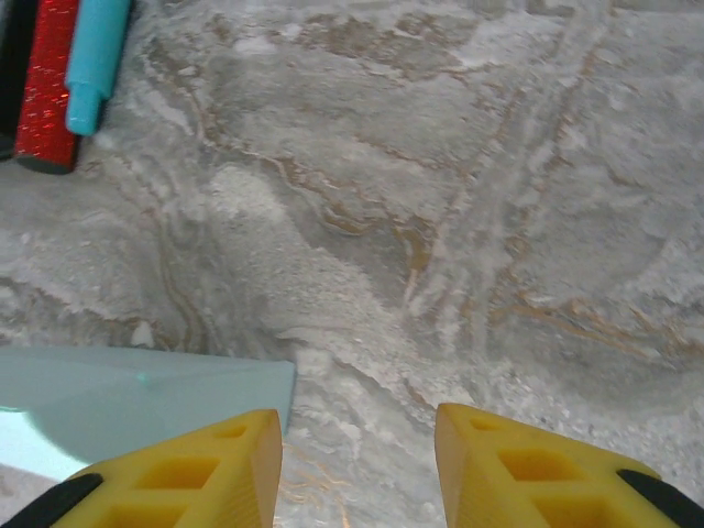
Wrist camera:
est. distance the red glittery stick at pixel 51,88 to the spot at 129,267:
17.3 centimeters
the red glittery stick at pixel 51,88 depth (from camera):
35.0 centimeters
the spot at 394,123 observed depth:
25.0 centimeters
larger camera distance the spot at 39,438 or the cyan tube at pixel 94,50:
The cyan tube at pixel 94,50
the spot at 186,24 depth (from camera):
34.7 centimeters
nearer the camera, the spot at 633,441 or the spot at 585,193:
The spot at 633,441
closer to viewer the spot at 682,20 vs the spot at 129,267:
The spot at 682,20
